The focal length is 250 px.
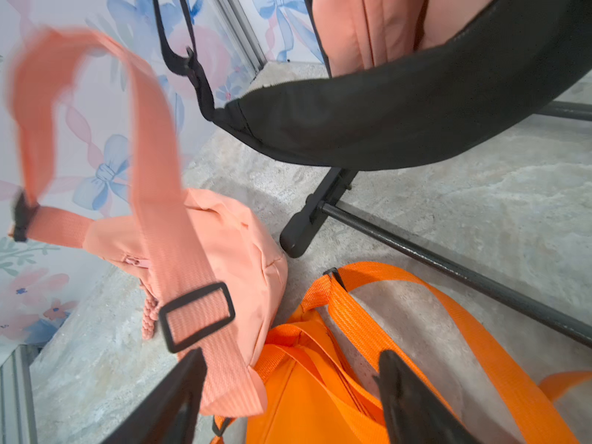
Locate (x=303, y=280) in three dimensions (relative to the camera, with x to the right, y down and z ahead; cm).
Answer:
(0.8, 6.4, 28.9)

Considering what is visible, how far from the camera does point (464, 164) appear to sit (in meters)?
0.272

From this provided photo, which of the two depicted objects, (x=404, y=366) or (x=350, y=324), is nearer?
(x=404, y=366)

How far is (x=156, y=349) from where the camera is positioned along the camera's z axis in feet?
1.079

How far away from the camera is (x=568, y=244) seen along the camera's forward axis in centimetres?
20.8

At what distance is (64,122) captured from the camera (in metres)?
0.397

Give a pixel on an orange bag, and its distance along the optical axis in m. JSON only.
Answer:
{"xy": [313, 408], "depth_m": 0.212}

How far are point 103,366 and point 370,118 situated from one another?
0.457 meters

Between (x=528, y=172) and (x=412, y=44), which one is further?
(x=528, y=172)

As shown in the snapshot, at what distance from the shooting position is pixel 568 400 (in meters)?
0.171

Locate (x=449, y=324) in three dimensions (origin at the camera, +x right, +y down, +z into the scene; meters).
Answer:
(0.134, 0.083, 0.217)

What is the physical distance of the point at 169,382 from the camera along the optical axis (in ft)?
0.248

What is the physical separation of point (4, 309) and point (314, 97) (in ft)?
2.035

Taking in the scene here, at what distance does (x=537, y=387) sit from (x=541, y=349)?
4.0 centimetres

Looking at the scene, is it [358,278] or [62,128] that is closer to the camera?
[358,278]

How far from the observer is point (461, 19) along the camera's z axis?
0.352ft

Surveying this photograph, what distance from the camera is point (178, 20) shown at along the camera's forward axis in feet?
1.517

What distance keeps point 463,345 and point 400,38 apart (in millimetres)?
218
